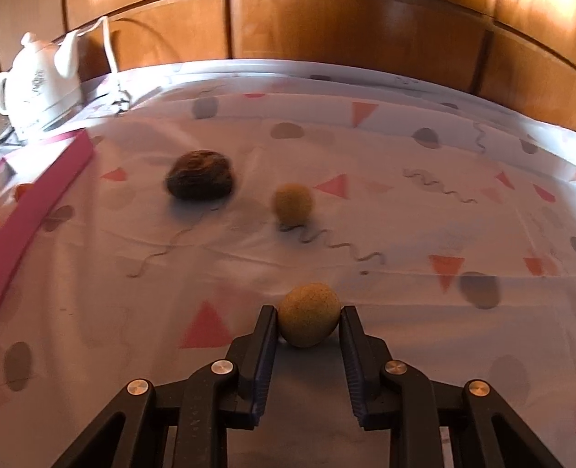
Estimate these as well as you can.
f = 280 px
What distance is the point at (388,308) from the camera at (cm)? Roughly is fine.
13 cm

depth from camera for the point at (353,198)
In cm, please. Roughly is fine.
19 cm

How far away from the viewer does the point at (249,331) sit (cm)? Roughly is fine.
13 cm

